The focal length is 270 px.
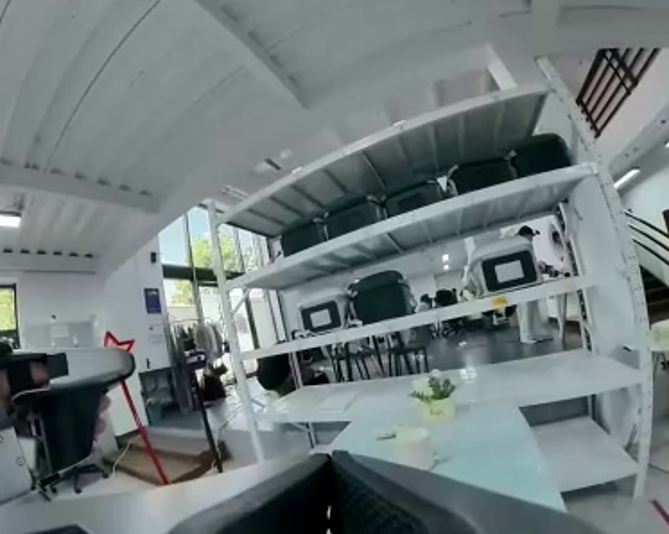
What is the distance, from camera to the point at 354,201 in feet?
4.51

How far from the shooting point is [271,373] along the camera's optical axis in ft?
9.11

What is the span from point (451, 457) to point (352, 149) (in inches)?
51.63

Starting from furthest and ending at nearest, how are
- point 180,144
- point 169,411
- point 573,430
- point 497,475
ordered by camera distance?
point 169,411 → point 180,144 → point 573,430 → point 497,475

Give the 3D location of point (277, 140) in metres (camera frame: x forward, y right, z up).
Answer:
(2.289, -0.486, 1.102)

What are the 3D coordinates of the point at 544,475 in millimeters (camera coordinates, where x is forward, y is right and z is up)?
(371, 447, -412)

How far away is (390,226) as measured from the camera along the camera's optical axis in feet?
3.85

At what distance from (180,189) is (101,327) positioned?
8.338ft

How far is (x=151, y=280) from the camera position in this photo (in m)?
4.50

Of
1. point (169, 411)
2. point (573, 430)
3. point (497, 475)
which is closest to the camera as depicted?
point (497, 475)

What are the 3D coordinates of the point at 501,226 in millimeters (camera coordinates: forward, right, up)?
(1501, 992, 272)

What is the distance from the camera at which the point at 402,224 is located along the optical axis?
1153 millimetres

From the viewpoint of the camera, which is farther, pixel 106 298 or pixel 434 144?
pixel 106 298

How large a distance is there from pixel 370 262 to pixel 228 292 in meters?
0.92

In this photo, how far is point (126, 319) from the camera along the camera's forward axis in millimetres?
3741

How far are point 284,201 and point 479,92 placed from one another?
365.5 centimetres

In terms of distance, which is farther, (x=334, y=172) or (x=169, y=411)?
(x=169, y=411)

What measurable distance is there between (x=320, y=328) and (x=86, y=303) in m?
4.04

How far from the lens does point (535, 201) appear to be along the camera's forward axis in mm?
1217

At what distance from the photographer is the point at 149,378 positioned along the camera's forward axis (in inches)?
135.46

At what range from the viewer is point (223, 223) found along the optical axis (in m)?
1.66

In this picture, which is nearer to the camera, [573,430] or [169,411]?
[573,430]

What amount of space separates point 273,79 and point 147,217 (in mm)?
2308
